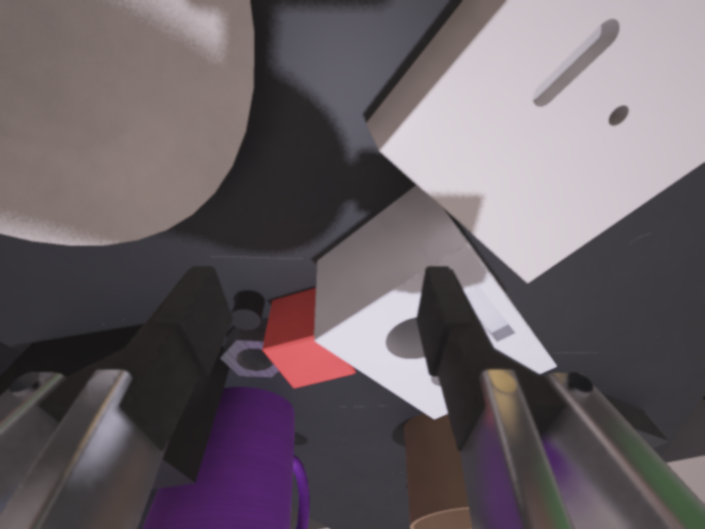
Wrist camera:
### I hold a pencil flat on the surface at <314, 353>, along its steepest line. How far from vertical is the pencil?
90°

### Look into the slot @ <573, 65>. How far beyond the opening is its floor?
0.7 centimetres

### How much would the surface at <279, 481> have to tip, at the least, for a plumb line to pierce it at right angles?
88°

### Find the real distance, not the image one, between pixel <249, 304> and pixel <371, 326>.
8.7 centimetres

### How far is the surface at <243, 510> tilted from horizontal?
89°

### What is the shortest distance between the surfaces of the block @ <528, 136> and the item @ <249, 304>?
11.9 centimetres

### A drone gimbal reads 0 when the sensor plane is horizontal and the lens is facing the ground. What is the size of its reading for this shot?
37°

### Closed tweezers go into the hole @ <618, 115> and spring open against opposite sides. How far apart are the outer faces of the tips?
0.6 centimetres

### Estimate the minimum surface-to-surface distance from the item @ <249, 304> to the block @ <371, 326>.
4.5 centimetres

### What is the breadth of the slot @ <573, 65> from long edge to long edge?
0.7 centimetres

